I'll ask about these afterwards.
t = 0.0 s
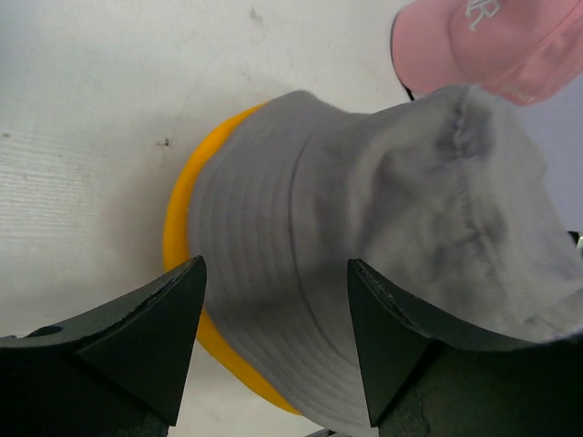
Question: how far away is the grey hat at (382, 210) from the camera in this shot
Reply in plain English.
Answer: Roughly 150 mm.

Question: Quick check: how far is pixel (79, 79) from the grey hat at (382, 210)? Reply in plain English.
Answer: The distance is about 242 mm.

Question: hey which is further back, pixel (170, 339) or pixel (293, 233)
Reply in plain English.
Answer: pixel (293, 233)

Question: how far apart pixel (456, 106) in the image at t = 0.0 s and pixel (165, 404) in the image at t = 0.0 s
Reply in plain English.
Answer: Just about 161 mm.

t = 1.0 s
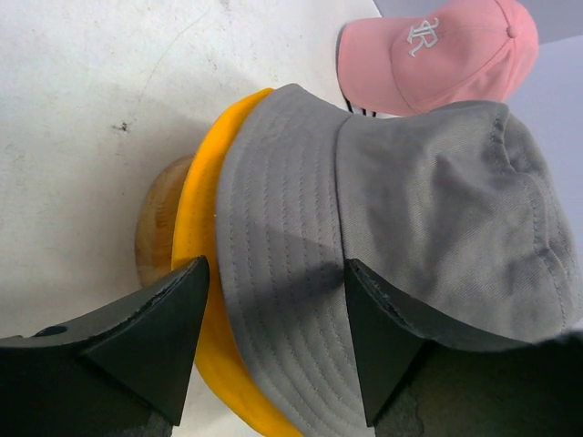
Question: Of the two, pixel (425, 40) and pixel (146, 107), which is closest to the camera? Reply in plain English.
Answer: That's pixel (146, 107).

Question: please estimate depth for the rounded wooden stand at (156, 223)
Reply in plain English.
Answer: Close to 235 mm.

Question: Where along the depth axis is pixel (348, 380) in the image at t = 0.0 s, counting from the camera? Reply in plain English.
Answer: About 187 mm from the camera.

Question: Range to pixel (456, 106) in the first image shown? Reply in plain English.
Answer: Somewhere near 158 mm.

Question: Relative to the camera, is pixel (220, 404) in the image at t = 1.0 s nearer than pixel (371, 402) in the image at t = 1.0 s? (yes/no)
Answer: No

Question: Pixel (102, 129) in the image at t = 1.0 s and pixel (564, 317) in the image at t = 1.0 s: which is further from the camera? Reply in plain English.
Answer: Pixel (102, 129) in the image at t = 1.0 s.

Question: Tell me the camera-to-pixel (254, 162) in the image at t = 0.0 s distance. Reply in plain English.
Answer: Its depth is about 194 mm.

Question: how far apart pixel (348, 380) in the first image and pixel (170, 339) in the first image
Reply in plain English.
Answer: I'd say 116 mm.

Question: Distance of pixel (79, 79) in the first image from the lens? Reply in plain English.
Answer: It's 259 mm away.

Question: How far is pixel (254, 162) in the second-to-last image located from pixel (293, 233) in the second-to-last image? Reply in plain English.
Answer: About 48 mm.

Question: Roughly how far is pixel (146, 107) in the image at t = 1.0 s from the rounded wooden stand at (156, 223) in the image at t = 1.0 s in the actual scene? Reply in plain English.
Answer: Looks like 88 mm.

